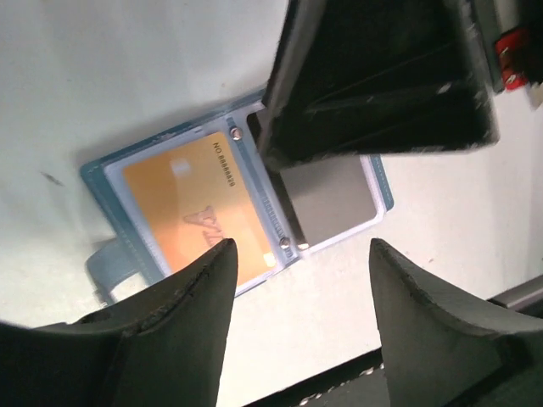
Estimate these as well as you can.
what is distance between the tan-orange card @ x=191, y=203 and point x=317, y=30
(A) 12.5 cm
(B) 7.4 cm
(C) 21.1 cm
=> (A) 12.5 cm
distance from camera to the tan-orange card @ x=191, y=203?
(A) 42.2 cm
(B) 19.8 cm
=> (B) 19.8 cm
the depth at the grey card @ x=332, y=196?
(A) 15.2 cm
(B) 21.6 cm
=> (B) 21.6 cm
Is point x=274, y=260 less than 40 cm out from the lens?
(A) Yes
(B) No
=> (A) Yes
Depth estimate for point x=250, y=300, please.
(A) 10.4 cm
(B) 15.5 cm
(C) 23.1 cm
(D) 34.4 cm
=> (C) 23.1 cm
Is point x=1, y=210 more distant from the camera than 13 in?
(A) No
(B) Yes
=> (A) No
